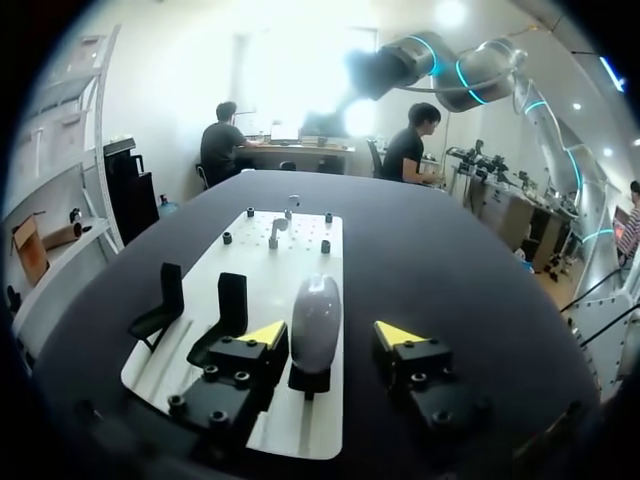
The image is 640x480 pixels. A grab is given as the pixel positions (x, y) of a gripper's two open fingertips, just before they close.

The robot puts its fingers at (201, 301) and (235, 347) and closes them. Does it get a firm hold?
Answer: No

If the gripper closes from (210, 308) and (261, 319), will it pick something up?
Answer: Yes

